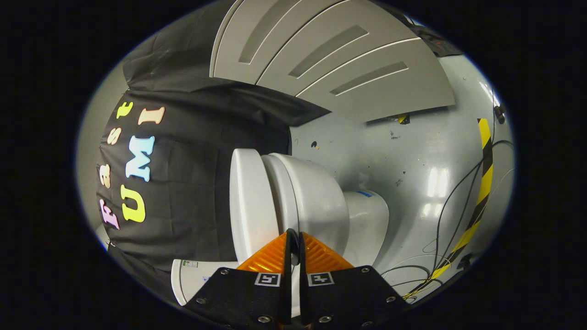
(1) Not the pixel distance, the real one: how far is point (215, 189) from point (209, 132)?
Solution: approximately 0.422 m
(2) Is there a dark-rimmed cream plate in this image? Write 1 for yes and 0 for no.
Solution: 0
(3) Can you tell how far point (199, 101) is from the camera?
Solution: approximately 0.770 m
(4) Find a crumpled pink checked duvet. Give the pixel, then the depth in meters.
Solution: I can't find the crumpled pink checked duvet in this picture.
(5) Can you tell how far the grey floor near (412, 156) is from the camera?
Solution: approximately 0.254 m
